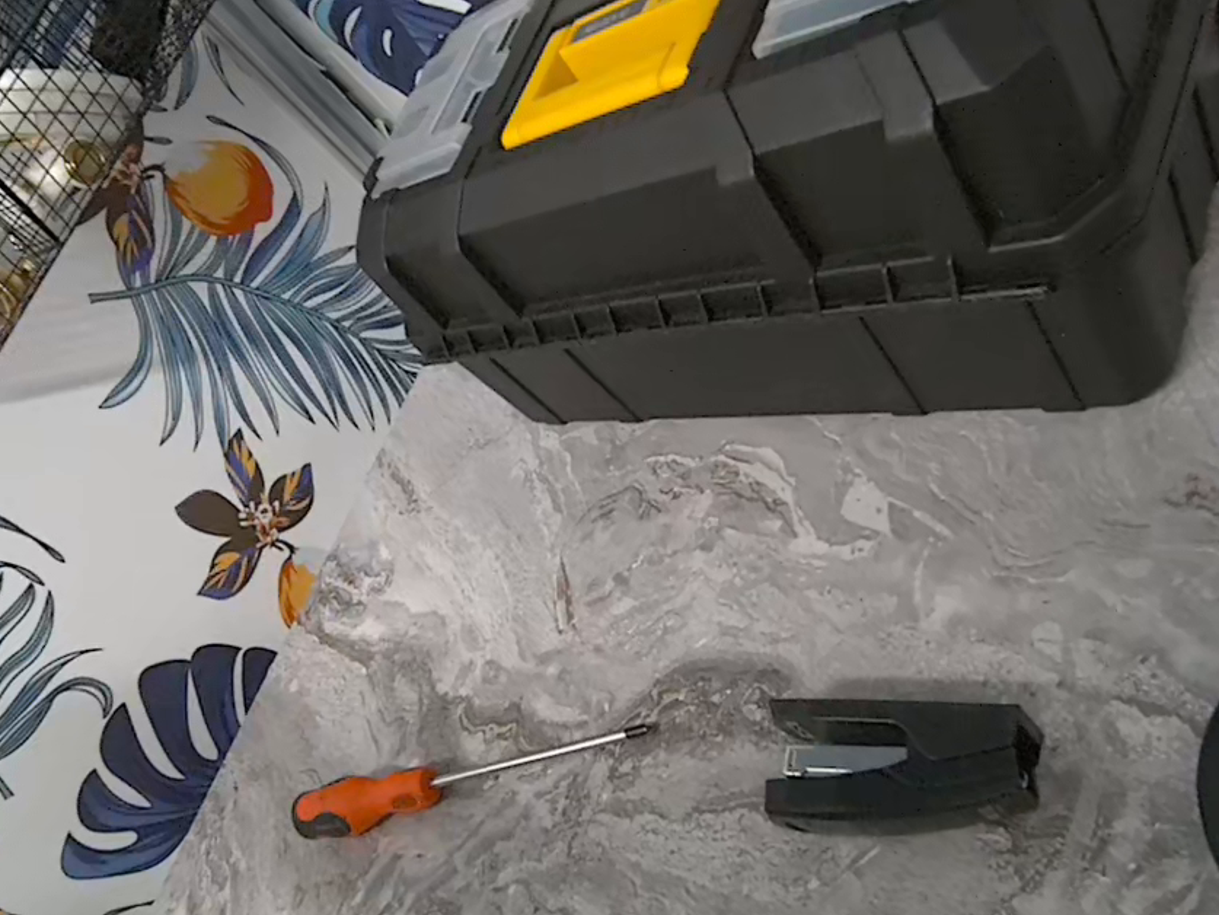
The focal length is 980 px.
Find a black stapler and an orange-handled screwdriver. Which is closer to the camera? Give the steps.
Black stapler: at (889, 764), depth ≈ 37.3 cm
Orange-handled screwdriver: at (345, 806), depth ≈ 58.8 cm
Compare the depths: 37.3 < 58.8
Closer to the camera: black stapler
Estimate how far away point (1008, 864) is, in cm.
35.7
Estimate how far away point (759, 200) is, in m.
0.37
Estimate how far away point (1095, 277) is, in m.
0.34
